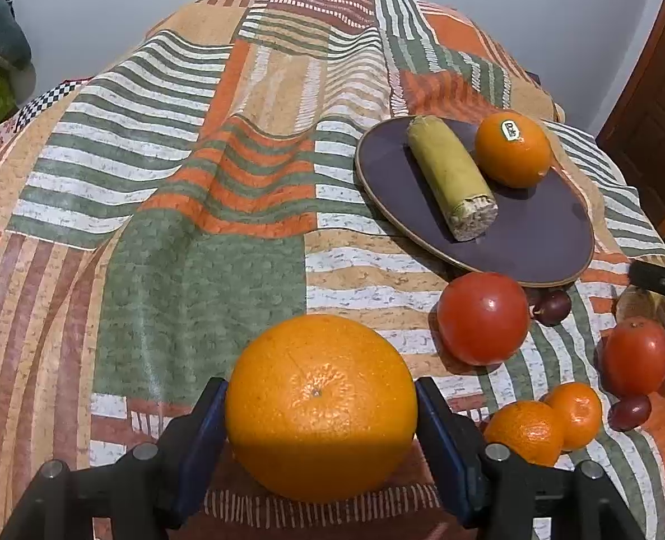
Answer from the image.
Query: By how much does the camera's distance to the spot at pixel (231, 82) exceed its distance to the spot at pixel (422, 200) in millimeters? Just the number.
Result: 89
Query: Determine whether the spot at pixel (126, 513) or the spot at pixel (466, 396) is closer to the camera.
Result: spot at pixel (126, 513)
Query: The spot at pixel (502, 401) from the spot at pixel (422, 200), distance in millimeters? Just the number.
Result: 133
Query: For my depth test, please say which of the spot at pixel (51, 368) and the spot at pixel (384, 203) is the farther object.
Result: spot at pixel (384, 203)
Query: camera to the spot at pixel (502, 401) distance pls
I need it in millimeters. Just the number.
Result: 145
